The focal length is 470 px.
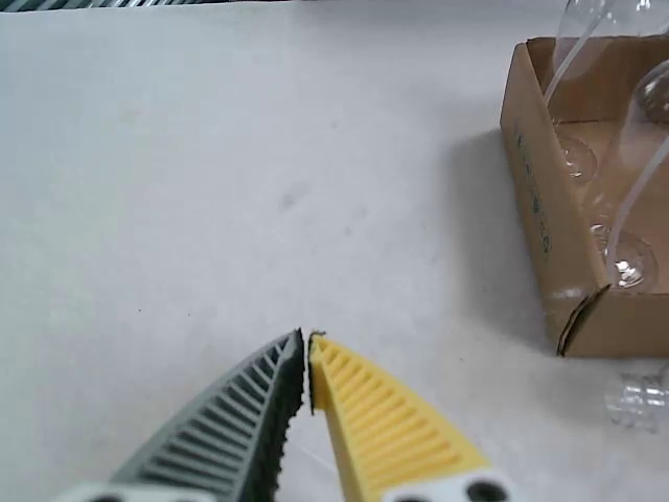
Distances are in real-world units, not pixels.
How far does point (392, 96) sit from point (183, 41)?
9.12 inches

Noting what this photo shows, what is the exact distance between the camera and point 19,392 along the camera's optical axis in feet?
0.844

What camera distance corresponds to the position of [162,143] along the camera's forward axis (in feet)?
1.253

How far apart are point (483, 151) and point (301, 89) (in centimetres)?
16.6

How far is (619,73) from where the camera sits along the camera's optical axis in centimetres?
31.8

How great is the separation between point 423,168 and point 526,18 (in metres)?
0.234

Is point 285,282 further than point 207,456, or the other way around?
point 285,282

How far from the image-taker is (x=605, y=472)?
0.695ft

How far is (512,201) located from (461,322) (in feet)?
0.327

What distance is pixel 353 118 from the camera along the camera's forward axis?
37.9 cm

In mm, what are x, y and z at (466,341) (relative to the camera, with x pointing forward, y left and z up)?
(257, -71, -48)

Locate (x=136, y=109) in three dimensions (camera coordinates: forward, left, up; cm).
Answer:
(41.5, 17.5, 12.6)

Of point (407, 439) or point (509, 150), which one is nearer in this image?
point (407, 439)

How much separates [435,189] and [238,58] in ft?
0.809

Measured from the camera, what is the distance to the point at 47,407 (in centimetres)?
25.2

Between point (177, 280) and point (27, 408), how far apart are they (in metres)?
0.102

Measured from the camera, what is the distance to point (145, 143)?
1.261 ft

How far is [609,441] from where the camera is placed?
22.0cm

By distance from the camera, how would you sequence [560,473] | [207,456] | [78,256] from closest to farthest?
[207,456]
[560,473]
[78,256]

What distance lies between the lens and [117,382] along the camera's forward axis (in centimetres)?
25.7

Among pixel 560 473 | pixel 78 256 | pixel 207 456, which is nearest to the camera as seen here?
pixel 207 456

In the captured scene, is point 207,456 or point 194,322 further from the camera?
point 194,322

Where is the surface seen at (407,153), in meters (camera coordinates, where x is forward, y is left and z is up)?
(0.350, -0.053, 0.074)
